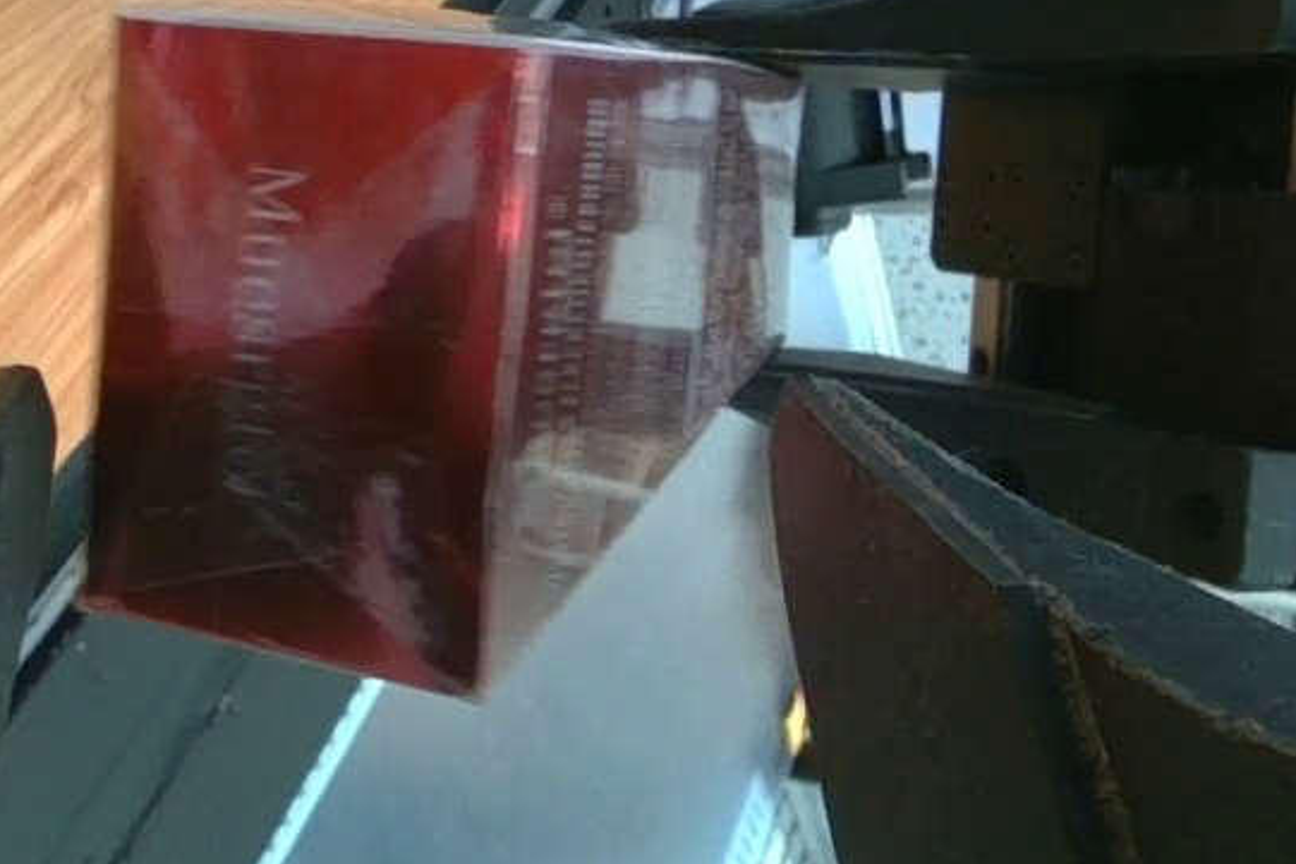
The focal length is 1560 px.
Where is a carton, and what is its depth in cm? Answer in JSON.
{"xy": [410, 345], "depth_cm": 12.3}
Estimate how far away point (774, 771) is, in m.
0.900
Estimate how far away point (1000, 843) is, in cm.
9.2
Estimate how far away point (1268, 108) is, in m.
0.247
